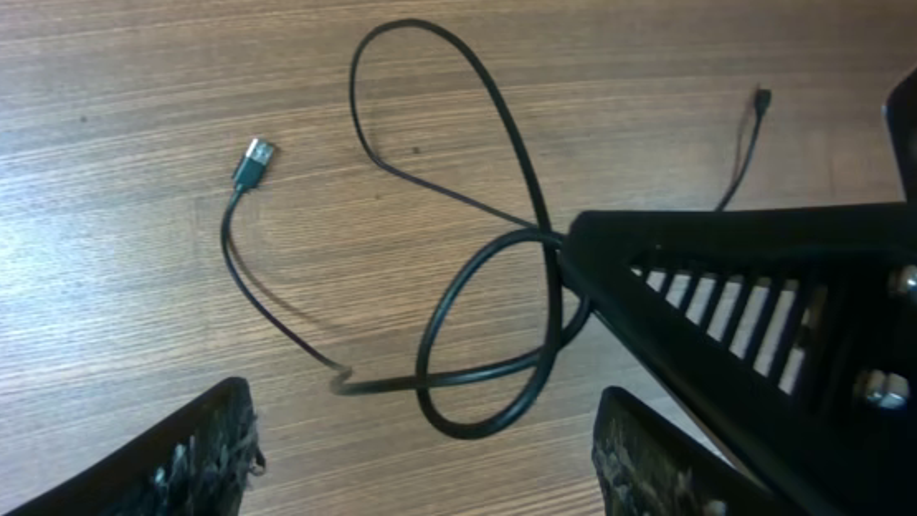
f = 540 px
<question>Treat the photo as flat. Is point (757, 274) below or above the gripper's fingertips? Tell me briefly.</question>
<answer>Point (757, 274) appears above the gripper's fingertips in the photo.</answer>
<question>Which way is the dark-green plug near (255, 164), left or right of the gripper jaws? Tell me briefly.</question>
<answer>Left!</answer>
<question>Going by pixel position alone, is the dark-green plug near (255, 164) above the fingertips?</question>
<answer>Yes.</answer>
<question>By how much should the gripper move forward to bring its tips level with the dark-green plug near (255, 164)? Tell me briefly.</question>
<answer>Roughly 9.5 inches ahead of the tips.</answer>
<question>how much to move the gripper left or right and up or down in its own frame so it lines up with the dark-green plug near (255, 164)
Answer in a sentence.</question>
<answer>It's 4.3 inches left and 1.7 inches down.</answer>
